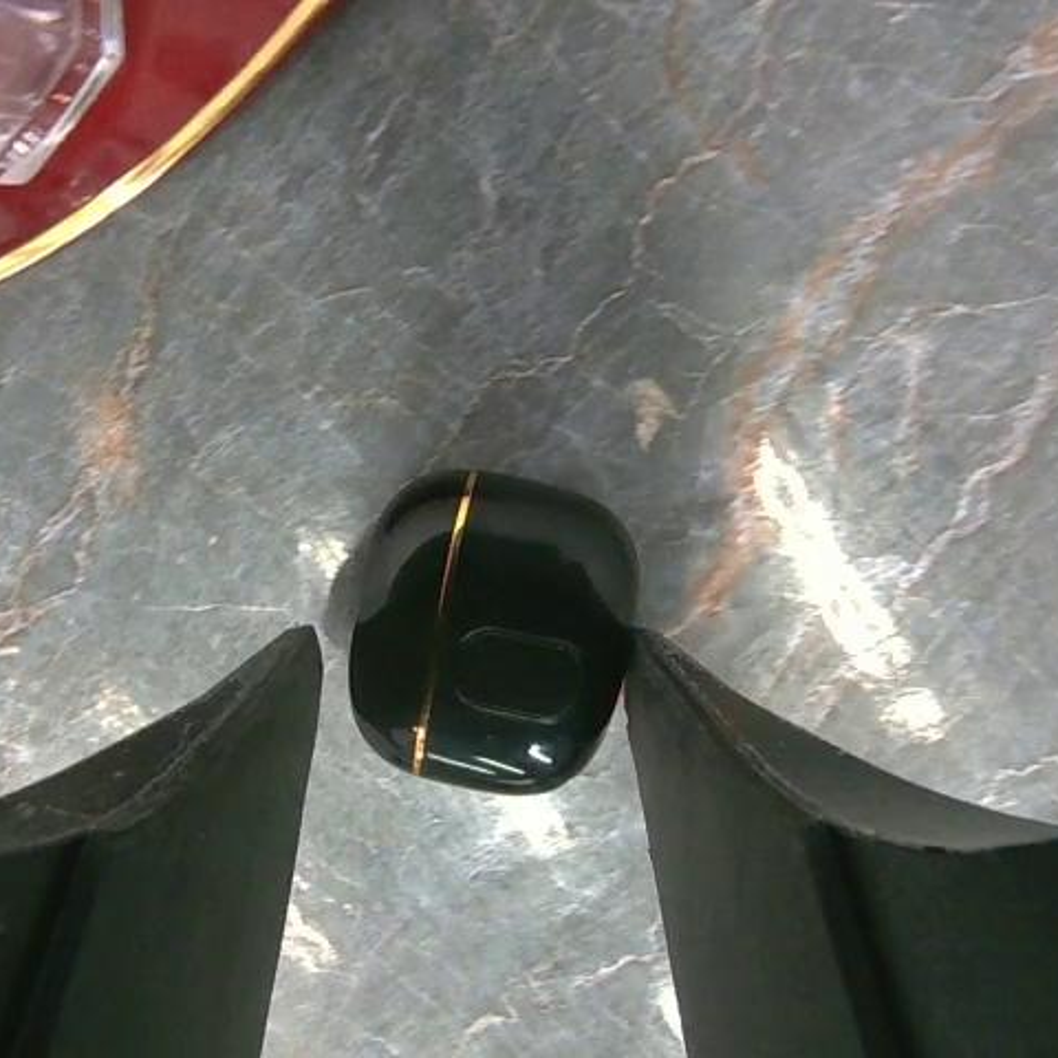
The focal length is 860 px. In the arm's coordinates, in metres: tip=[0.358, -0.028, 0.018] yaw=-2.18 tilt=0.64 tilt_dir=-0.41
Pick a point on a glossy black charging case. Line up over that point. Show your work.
Glossy black charging case: at (499, 583)
Going straight down, the gripper lands at: (471, 650)
Offset right in the picture ≈ 0.007 m
Offset up in the picture ≈ 0.016 m
Picture right, in the arm's axes = (cos(yaw), sin(yaw)) = (cos(-2.18), sin(-2.18)) = (-0.572, -0.820)
Picture up, in the arm's axes = (-sin(yaw), cos(yaw)) = (0.820, -0.572)
Move = offset right · picture right + offset up · picture up = 0.007 · (-0.572, -0.820) + 0.016 · (0.820, -0.572) = (0.009, -0.015) m
New position = tip + move = (0.358, -0.028) + (0.009, -0.015) = (0.367, -0.043) m
Distance to move = √(0.009² + (-0.015)²) = 0.017 m
Already lined up (within 0.02 m)? 0.017 < 0.02, so yes
